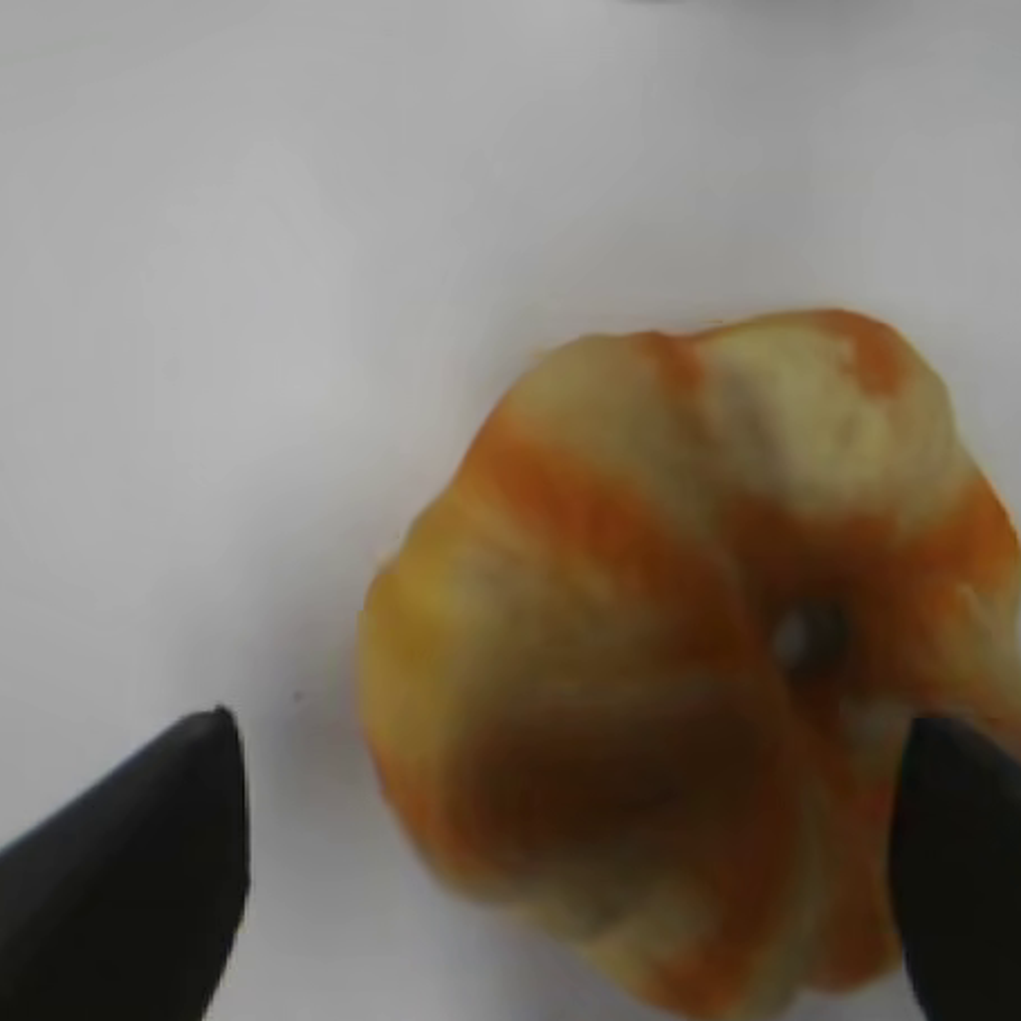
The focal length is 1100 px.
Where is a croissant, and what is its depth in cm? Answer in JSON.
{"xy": [701, 660], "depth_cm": 13.5}
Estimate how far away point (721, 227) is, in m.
0.17
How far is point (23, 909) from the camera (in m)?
0.08
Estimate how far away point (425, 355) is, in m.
0.17
